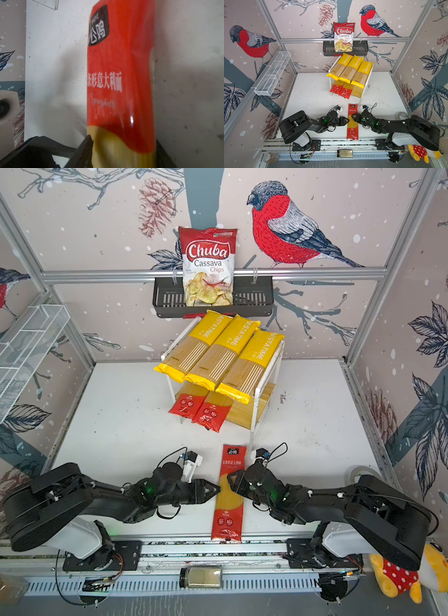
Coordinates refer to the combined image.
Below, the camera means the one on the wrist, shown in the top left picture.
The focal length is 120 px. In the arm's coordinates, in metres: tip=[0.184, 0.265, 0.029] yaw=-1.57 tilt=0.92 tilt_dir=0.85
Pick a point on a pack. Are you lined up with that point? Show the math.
Pack: at (120, 62)
Spot straight below the gripper: (119, 140)
Gap right in the image: about 0.017 m
Gap up in the image: about 0.056 m
Image right, in the arm's axes = (cos(yaw), sin(yaw)) = (cos(-1.57), sin(-1.57)) = (0.001, -1.000)
Image up, in the arm's axes = (-sin(yaw), cos(yaw)) = (1.000, 0.001)
Move = gap right * image right + gap up * image up = 0.017 * (0.001, -1.000) + 0.056 * (1.000, 0.001) = (0.056, -0.017) m
New position = tip + move = (0.184, 0.265) + (0.056, -0.017) = (0.240, 0.248) m
Length of the move = sqrt(0.056^2 + (-0.017)^2) = 0.059 m
Lined up (within 0.02 m)? 0.059 >= 0.02, so no
